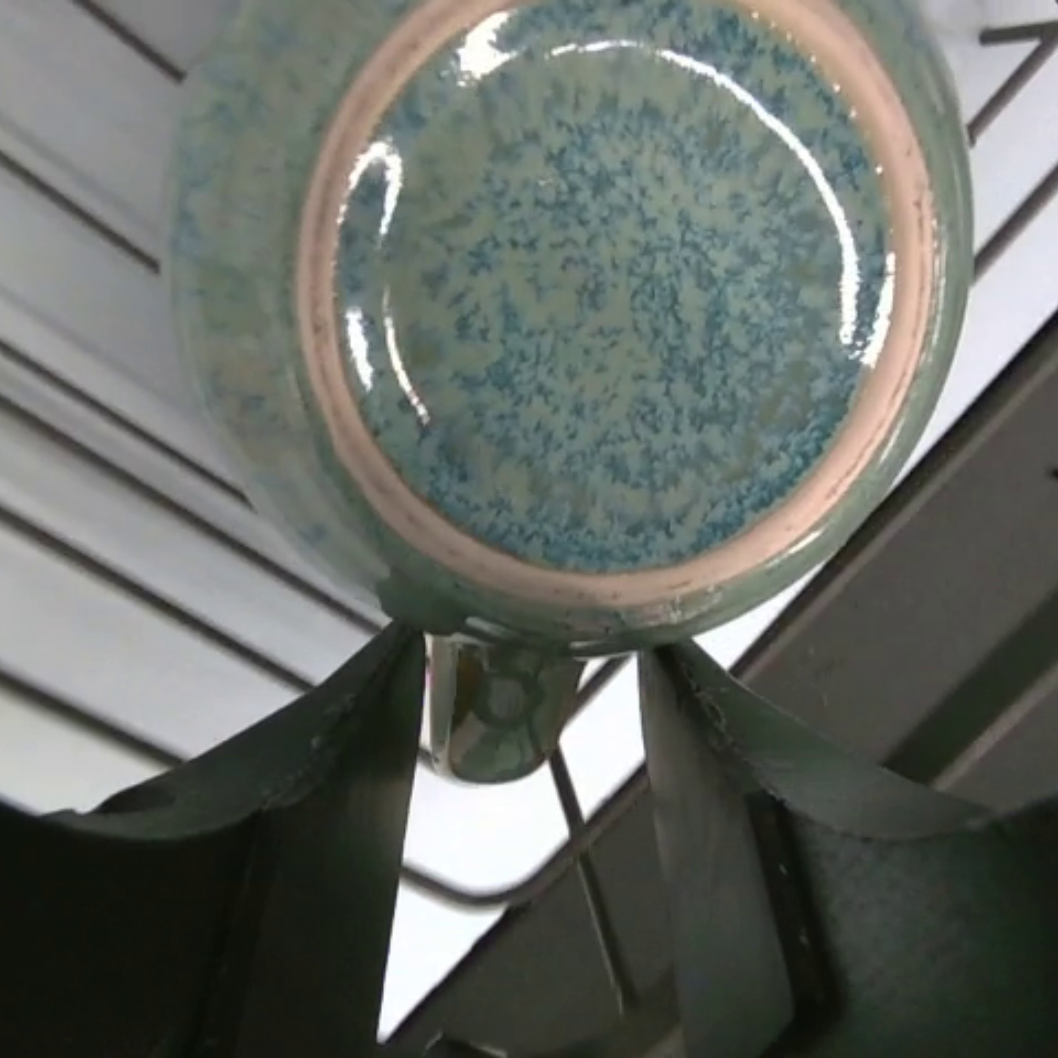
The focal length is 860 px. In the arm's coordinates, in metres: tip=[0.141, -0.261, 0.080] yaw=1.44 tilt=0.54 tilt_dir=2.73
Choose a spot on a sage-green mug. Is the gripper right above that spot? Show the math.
Sage-green mug: at (598, 287)
Spot straight below the gripper: (528, 638)
Error right in the picture ≈ 0.002 m
Error up in the picture ≈ 0.062 m
Picture right, in the arm's axes = (cos(yaw), sin(yaw)) = (cos(1.44), sin(1.44)) = (0.130, 0.991)
Picture up, in the arm's axes = (-sin(yaw), cos(yaw)) = (-0.991, 0.130)
Move = error right × picture right + error up × picture up = 0.002 × (0.130, 0.991) + 0.062 × (-0.991, 0.130) = (-0.061, 0.010) m
Target = tip + move = (0.141, -0.261) + (-0.061, 0.010) = (0.080, -0.251) m
Length of the move = √((-0.061)² + 0.010²) = 0.062 m
Lined up (within 0.02 m)? 0.062 ≥ 0.02, so no
